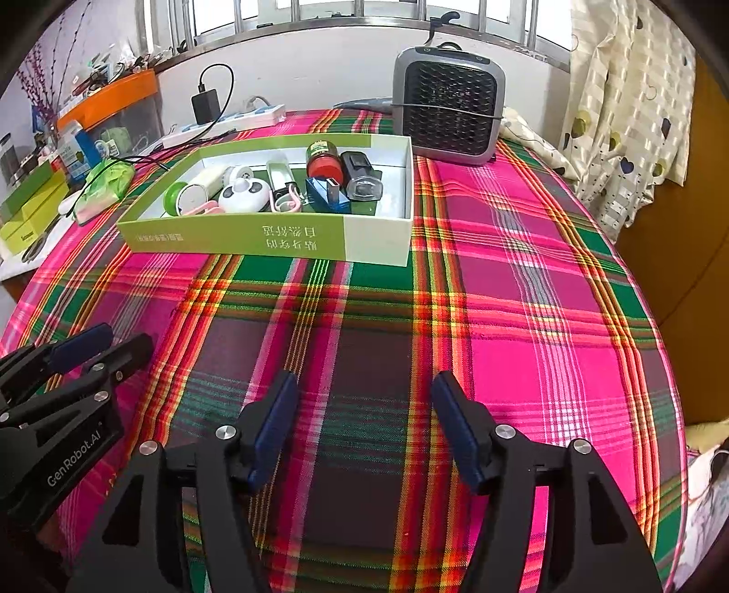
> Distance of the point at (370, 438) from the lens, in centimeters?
around 10.9 cm
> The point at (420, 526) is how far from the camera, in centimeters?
around 8.4 cm
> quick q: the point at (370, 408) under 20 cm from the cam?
yes
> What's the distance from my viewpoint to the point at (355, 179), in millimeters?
around 199 mm
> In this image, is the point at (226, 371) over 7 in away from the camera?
no
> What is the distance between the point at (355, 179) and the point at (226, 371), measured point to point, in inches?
around 6.4 in
